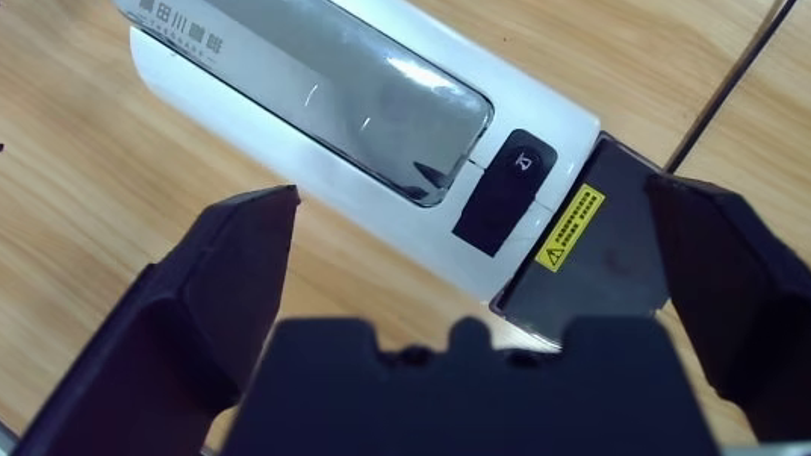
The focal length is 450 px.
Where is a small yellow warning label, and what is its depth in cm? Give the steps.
Location: (584, 205)
Endpoints: (544, 266), (595, 189)
Span in pixels = √((595 - 544)² + (266 - 189)²) = 92 px
Real span ≈ 4.6 cm
Depth = focal length × real span / span in pixels = 450 × 4.6 / 92 = 22.5 cm
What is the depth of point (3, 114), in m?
0.415
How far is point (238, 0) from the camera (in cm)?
17.4
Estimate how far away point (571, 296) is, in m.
0.223
